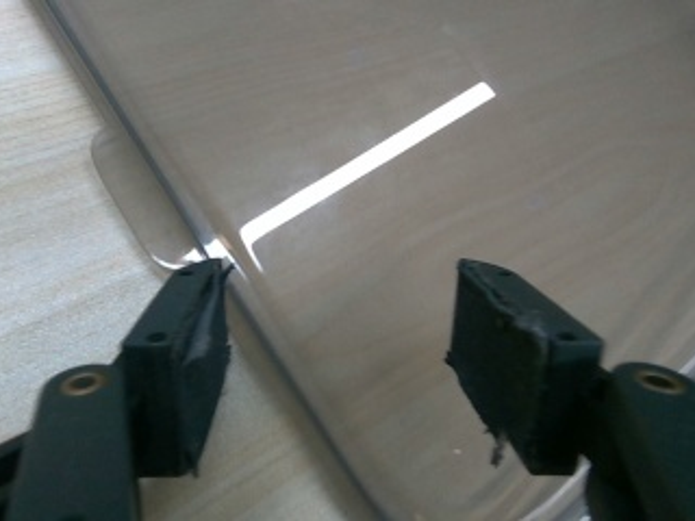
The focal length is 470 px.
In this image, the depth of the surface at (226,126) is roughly 0.133 meters.
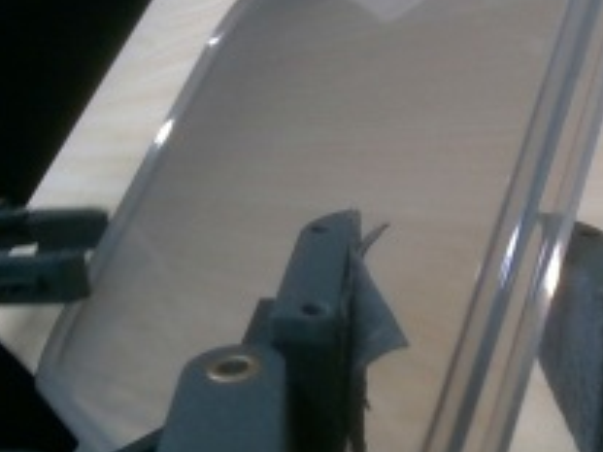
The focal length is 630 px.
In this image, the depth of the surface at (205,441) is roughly 0.061 meters.
